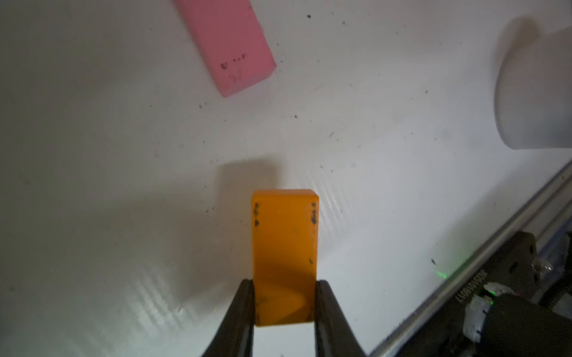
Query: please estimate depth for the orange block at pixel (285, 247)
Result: approx. 0.082 m
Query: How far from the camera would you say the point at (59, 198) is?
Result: approx. 0.082 m
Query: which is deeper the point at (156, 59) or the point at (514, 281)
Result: the point at (514, 281)
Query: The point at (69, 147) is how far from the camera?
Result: approx. 0.082 m
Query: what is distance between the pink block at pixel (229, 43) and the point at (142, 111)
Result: approx. 0.048 m
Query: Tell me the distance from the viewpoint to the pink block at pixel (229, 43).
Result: approx. 0.089 m
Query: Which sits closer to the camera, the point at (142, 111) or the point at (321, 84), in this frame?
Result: the point at (142, 111)
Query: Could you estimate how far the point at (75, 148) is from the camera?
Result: approx. 0.082 m
